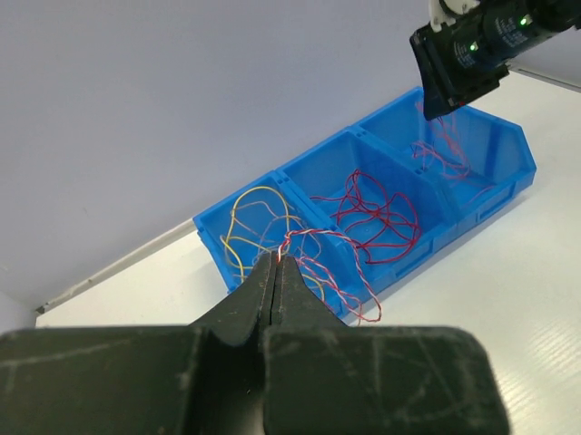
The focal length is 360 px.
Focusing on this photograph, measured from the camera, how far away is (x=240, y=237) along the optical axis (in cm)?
59.7

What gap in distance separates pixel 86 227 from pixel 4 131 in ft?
0.673

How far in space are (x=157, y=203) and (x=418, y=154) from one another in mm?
508

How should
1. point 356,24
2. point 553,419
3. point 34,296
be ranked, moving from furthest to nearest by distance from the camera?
point 34,296 → point 356,24 → point 553,419

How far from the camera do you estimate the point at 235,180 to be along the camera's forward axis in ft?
2.416

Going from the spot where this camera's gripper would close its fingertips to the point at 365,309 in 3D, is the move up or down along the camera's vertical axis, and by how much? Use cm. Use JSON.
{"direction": "down", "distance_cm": 10.4}

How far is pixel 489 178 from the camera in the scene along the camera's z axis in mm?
576

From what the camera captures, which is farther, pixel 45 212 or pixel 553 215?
pixel 45 212

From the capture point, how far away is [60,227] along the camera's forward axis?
631mm

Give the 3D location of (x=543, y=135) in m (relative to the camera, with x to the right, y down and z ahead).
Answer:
(0.439, -0.153, 0.616)

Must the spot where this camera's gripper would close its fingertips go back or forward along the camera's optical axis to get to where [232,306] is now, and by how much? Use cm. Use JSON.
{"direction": "back", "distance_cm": 5.9}

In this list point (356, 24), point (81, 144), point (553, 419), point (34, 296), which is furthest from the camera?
point (34, 296)

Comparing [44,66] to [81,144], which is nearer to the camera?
[44,66]

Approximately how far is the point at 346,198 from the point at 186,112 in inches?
12.40

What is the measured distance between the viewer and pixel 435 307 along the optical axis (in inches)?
18.40

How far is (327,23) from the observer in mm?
623

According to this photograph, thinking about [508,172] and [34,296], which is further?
[34,296]

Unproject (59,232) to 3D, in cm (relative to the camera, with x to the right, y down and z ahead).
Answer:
(-42.2, 1.8, 63.6)

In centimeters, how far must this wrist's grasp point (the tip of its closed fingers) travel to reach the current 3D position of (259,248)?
46.6

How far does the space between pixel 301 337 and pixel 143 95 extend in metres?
0.620

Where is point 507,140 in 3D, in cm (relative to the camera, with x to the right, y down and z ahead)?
(30.9, -11.9, 50.6)

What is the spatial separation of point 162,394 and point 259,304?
0.200 feet

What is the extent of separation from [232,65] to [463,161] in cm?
42.7

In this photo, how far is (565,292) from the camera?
0.434 m

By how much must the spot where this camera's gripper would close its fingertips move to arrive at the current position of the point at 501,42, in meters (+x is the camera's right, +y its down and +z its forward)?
(0.188, -0.174, 0.158)

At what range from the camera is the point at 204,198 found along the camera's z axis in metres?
0.730

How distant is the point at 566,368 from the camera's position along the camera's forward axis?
38.2 centimetres
